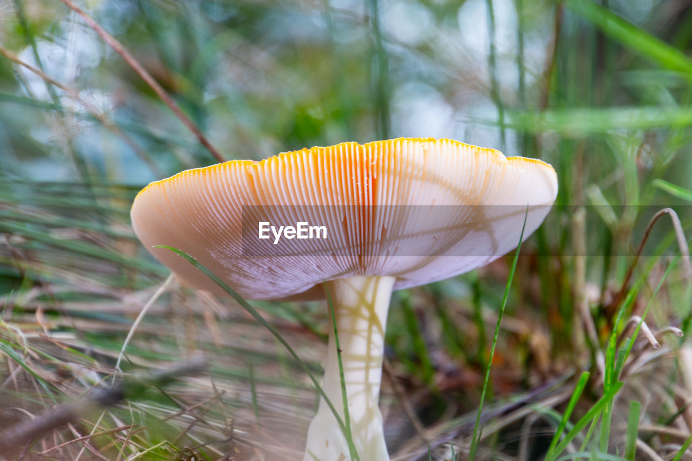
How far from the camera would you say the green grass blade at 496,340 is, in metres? I'd estimate 0.136 metres.
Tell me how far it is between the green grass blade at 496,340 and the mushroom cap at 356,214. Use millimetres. I get 53 millimetres.
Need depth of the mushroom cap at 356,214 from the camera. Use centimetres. About 13.5 centimetres from the camera.
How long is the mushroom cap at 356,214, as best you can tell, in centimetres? Approximately 11.9 centimetres.
